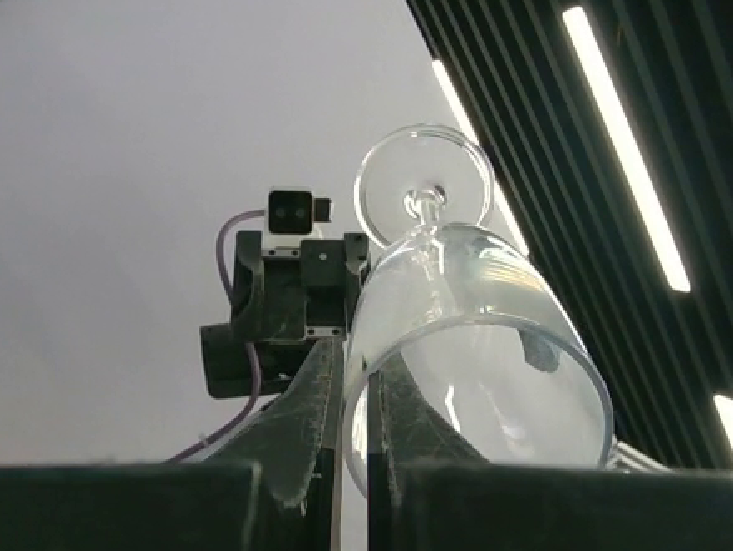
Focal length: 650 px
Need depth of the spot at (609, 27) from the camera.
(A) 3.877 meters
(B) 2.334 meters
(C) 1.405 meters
B

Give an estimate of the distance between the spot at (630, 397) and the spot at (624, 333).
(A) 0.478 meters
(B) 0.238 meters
A

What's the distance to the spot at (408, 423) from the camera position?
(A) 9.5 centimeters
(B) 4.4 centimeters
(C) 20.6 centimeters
A

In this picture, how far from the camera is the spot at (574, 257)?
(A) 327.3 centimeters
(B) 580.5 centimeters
A

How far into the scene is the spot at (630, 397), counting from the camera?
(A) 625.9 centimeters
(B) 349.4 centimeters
B

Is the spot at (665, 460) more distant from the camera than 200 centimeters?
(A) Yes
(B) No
A

